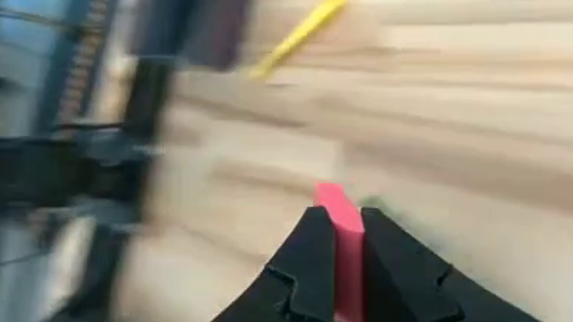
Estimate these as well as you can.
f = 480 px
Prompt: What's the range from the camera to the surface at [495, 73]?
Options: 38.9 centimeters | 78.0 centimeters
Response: 38.9 centimeters

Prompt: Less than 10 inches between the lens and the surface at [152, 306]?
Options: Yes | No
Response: No

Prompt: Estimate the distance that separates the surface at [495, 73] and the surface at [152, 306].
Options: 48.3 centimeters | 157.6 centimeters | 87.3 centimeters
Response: 48.3 centimeters

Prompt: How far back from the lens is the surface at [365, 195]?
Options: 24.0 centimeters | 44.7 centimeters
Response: 44.7 centimeters

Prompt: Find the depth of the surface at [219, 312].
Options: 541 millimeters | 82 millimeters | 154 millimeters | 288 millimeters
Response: 541 millimeters

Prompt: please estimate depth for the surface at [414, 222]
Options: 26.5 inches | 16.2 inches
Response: 16.2 inches

